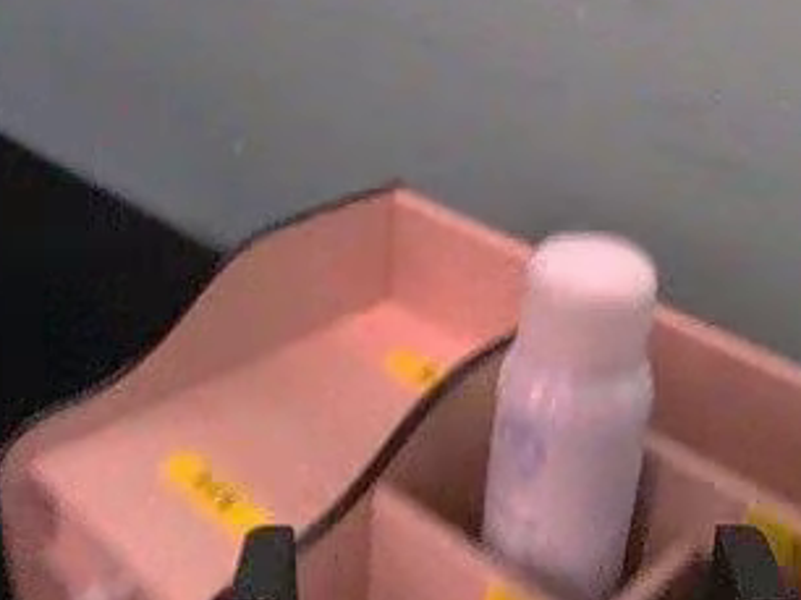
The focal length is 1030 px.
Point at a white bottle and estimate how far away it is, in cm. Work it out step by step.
Position in the image: (564, 467)
Opposite edges: (545, 585), (598, 238)
Size in pixels = √((598 - 545)² + (585 - 238)²) = 351 px
Real size ≈ 10.3 cm
Distance = focal length · real size / size in pixels = 1030 · 10.3 / 351 = 30.2 cm
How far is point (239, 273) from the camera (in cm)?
39.5
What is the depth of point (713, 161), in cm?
42.8
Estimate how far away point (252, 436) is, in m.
0.372
